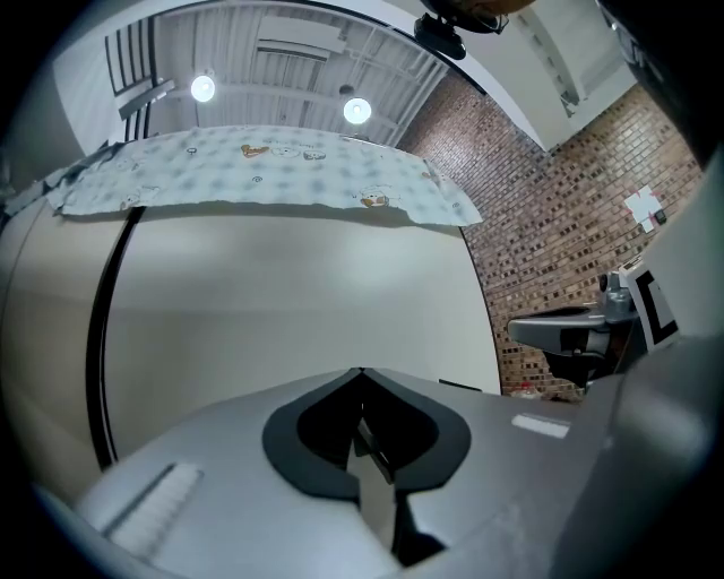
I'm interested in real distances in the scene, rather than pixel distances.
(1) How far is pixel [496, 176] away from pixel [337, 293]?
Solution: roughly 9.2 feet
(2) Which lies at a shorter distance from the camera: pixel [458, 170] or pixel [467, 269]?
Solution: pixel [467, 269]
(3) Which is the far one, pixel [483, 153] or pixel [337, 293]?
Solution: pixel [483, 153]
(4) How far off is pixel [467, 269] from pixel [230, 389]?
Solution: roughly 1.9 feet
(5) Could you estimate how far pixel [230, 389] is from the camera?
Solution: roughly 0.6 feet
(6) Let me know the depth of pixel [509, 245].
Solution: roughly 5.5 feet
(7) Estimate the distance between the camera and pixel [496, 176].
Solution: roughly 5.7 feet
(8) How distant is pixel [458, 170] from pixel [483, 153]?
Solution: roughly 1.6 feet
